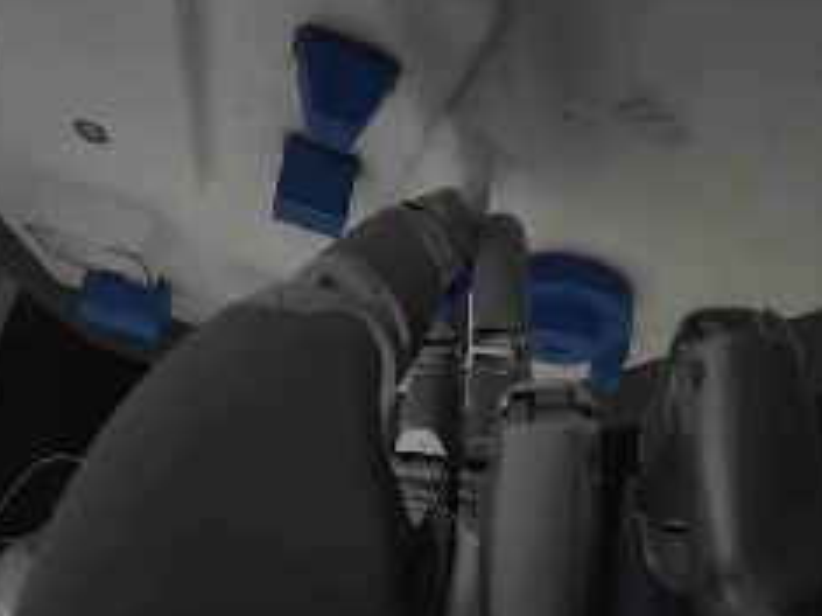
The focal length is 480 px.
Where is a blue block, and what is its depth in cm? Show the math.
Pixel: (341, 82)
Opposite edges: (313, 137), (352, 44)
Size in pixels = sqrt((352 - 313)**2 + (137 - 44)**2) = 101 px
Real size ~ 2.0 cm
Distance = focal length * real size / size in pixels = 480 * 2.0 / 101 = 9.5 cm
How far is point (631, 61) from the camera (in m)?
0.087
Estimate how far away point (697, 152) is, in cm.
10.1
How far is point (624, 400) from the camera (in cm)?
31.0
